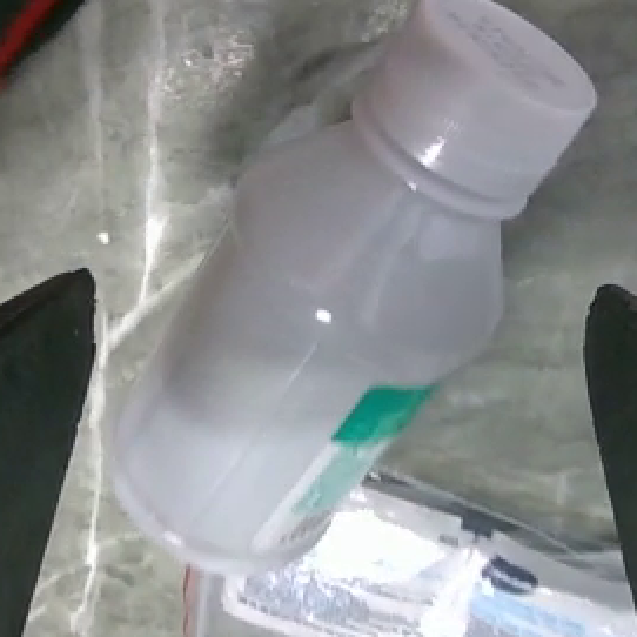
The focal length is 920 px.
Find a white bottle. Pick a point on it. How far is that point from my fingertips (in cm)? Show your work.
Where the fingertips would meet: pixel (338, 298), depth ≈ 14.9 cm
White bottle: pixel (349, 287), depth ≈ 12.7 cm
Forward = object depth - fingertip depth = 12.7 - 14.9 = -2.2 cm
Right of the fingertips ≈ 0.2 cm
Down from the fingertips ≈ -0.4 cm
Distance = sqrt(forward^2 + right^2 + down^2) = sqrt((-2.2)^2 + 0.2^2 + (-0.4)^2) = 2.2 cm
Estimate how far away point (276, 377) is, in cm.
13.5
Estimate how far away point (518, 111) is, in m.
0.118
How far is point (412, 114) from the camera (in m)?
0.121
